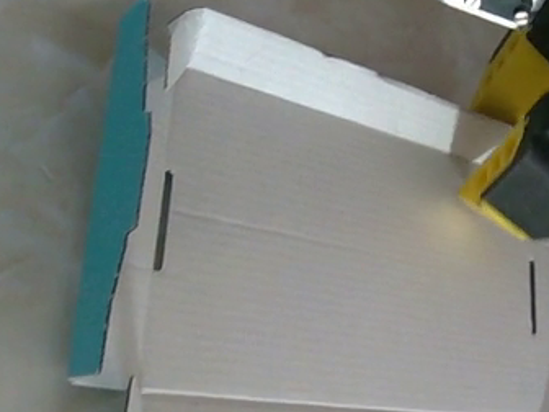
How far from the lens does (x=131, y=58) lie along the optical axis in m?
0.238

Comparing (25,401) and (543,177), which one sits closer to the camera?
(25,401)

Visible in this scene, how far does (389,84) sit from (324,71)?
0.034m

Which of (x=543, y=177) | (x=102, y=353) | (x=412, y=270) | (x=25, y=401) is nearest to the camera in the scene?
(x=102, y=353)

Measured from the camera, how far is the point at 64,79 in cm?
25.9

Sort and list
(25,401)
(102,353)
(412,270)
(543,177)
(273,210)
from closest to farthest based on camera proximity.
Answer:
(102,353) → (25,401) → (543,177) → (273,210) → (412,270)

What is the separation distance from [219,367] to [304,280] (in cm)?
5.4

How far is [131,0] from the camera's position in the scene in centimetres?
28.5

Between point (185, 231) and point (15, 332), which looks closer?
point (15, 332)

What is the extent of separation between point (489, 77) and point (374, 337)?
0.478 feet

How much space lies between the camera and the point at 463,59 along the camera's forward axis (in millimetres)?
370

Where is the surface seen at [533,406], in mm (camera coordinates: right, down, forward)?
(129, 99, 300)

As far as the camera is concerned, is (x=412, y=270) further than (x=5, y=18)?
Yes

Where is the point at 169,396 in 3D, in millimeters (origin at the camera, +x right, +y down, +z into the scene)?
(-38, 68, 230)

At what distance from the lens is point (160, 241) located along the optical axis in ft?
0.824

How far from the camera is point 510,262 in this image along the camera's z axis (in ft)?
1.080

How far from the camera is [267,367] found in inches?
9.81

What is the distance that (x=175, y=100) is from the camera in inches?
10.86

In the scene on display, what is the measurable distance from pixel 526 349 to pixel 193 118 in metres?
0.198

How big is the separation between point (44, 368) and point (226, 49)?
14.1cm

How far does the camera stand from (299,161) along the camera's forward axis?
0.962 ft

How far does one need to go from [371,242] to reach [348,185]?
29 mm

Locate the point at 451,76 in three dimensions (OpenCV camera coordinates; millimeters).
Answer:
(99, -72, 361)
